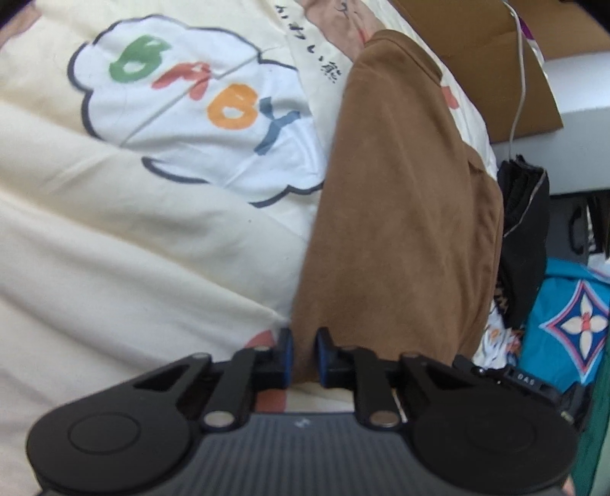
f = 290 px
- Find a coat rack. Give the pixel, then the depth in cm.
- I don't see a coat rack.
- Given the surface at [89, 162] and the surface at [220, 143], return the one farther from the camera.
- The surface at [220, 143]
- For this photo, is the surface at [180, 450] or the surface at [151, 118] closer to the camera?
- The surface at [180, 450]
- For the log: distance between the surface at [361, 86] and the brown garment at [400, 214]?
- Roughly 12.5 centimeters
